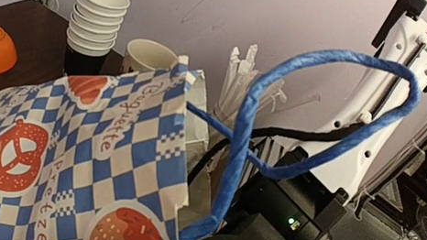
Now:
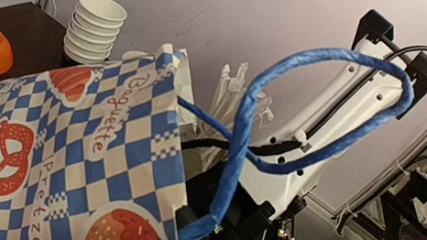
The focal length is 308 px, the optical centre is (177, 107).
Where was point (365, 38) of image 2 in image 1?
moved
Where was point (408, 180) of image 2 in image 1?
[423, 161]
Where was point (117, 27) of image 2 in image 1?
[121, 16]
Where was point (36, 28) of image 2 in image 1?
[39, 24]
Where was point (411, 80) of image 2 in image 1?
moved
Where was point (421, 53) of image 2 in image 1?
moved
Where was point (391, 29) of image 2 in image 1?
moved
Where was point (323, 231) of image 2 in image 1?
hidden
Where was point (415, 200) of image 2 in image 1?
out of view
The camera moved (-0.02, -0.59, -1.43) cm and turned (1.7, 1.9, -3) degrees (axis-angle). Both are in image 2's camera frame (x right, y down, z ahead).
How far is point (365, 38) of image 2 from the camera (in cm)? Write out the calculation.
Match in image 1: it moved, so can't triangulate
Estimated depth ≈ 24.1 cm
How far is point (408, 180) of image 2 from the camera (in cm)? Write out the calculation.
Match in image 1: (423, 161)
Lens distortion: too large to triangulate
Estimated depth ≈ 93.8 cm
